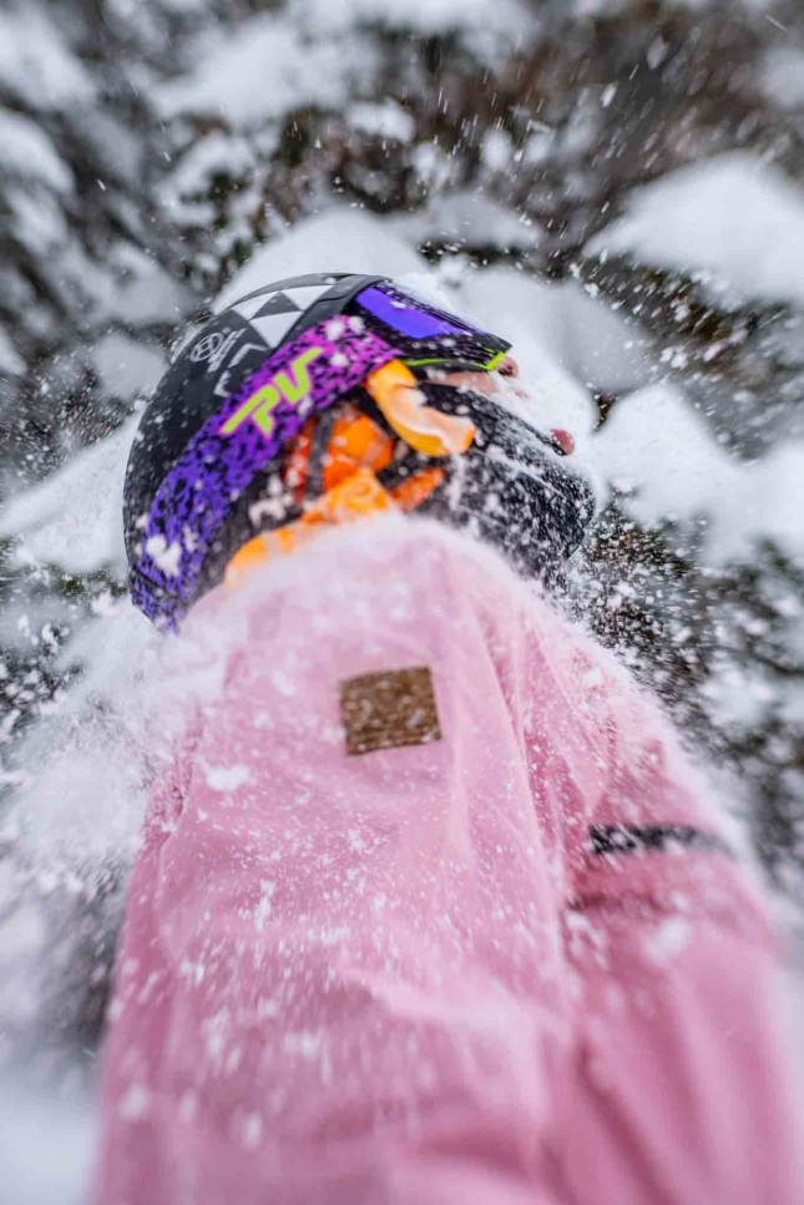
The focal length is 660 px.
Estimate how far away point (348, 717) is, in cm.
39.6
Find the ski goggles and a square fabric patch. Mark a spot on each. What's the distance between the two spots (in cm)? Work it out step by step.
Ski goggles: pixel (428, 330), depth ≈ 44.8 cm
Square fabric patch: pixel (389, 709), depth ≈ 39.3 cm
Offset across the image ≈ 25.0 cm
Depth offset = 44.8 - 39.3 = 5.5 cm
Distance = √(offset across the image² + depth offset²) = √(25.0² + 5.5²) = 25.6 cm
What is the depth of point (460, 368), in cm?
44.7
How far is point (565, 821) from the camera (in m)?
0.50
